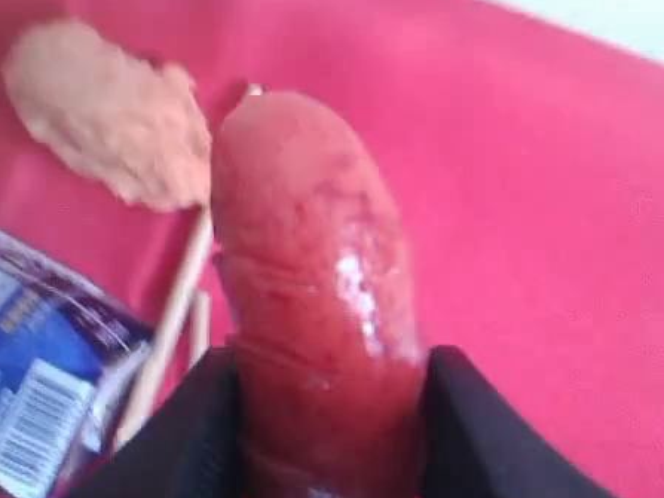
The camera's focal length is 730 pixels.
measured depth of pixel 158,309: 9 in
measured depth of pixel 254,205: 4 in
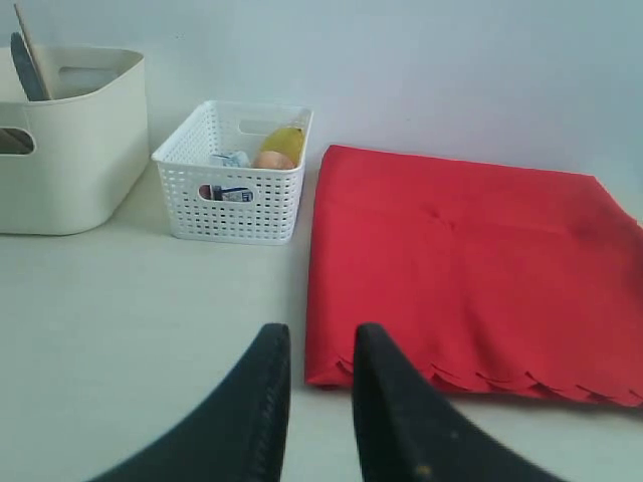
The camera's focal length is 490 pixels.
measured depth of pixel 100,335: 15 in
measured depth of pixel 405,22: 23 in
